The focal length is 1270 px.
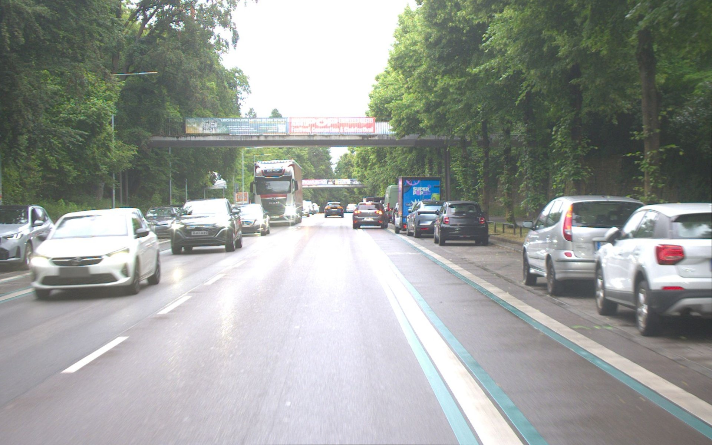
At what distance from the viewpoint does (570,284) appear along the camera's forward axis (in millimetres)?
19900

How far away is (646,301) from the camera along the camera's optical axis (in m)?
14.8

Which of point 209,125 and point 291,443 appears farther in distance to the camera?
point 209,125

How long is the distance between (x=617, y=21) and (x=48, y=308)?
654 inches

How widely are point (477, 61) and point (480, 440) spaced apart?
3790cm

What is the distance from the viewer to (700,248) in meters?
13.8

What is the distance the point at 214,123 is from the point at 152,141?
6207 millimetres

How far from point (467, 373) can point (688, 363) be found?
7.80 ft

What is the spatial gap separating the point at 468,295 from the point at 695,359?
8.62 metres

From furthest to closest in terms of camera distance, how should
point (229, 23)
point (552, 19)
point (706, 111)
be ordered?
1. point (229, 23)
2. point (706, 111)
3. point (552, 19)

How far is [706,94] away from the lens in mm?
40818

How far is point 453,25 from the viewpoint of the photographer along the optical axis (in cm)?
4286

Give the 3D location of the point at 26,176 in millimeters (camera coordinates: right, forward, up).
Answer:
(-12267, 47651, 1557)

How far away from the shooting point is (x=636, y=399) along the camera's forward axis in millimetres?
9958

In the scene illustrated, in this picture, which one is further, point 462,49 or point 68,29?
point 462,49

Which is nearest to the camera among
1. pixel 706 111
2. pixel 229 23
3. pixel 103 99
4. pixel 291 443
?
pixel 291 443

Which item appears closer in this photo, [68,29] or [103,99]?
[68,29]

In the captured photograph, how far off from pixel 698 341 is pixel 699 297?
61 cm

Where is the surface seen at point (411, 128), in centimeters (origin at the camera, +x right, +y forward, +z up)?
(314, 6885, 481)

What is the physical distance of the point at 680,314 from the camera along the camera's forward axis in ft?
45.4

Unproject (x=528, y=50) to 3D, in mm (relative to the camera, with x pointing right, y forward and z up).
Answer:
(5180, 37511, 4895)

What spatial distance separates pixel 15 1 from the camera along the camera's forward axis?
37698mm

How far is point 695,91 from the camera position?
142ft
